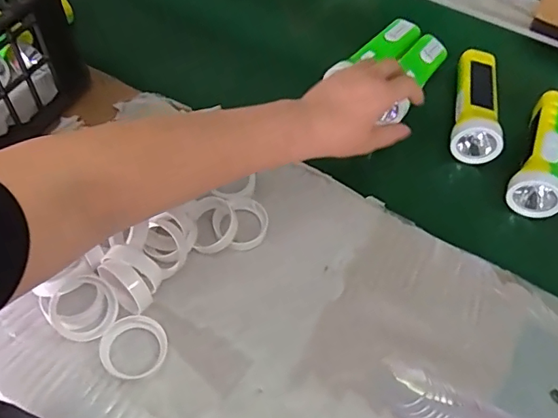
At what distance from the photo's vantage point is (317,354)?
415mm

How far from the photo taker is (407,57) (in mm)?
567

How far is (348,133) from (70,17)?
15.50 inches

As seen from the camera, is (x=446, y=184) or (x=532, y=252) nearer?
(x=532, y=252)

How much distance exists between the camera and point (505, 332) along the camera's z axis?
42.8cm

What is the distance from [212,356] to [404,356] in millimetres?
163

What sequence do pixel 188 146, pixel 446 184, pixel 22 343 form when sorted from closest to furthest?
1. pixel 188 146
2. pixel 22 343
3. pixel 446 184

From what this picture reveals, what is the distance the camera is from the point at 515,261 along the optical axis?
1.754 feet

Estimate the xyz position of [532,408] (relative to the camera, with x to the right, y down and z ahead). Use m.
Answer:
(0.205, 0.162, 0.398)

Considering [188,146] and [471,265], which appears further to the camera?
[471,265]

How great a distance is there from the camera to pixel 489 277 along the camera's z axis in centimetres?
45.6

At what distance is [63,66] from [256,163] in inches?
10.68

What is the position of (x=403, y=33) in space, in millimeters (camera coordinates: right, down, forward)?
(150, -211, 593)

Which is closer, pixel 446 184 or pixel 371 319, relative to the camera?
pixel 371 319

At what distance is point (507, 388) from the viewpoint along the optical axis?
402mm

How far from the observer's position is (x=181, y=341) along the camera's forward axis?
40.8cm

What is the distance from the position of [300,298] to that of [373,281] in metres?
0.069

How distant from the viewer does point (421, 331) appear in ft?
1.393

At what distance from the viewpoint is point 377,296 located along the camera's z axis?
0.443 meters

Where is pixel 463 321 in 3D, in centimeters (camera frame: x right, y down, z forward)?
(16.1, 9.8, 42.7)

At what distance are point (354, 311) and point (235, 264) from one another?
117 mm

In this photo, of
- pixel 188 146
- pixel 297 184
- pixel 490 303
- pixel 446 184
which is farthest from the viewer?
pixel 446 184

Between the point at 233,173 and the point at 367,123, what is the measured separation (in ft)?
0.418
